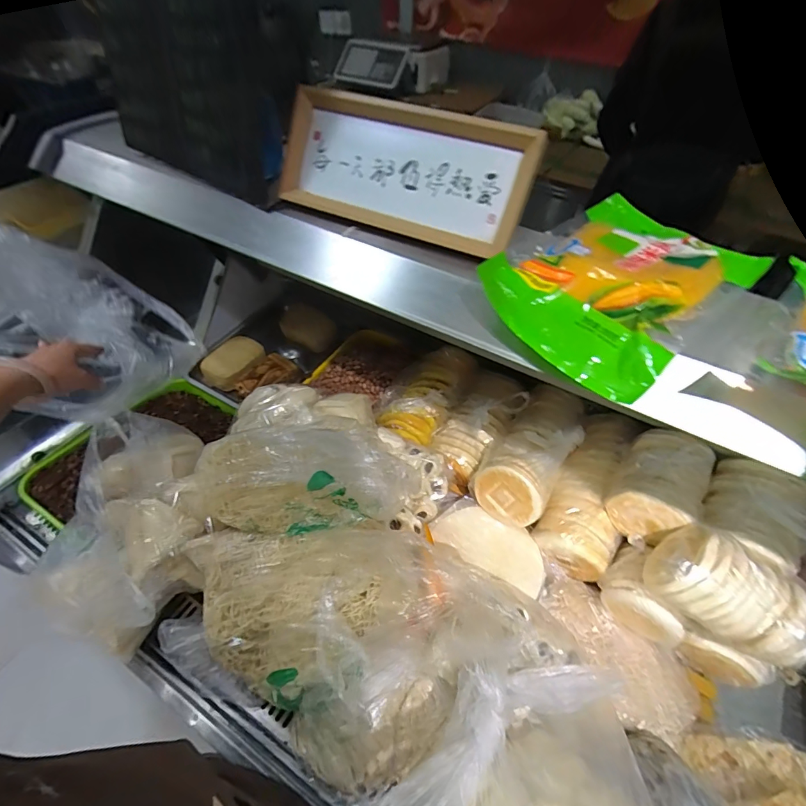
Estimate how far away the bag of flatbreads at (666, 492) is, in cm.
75.9
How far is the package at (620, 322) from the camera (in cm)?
40.4
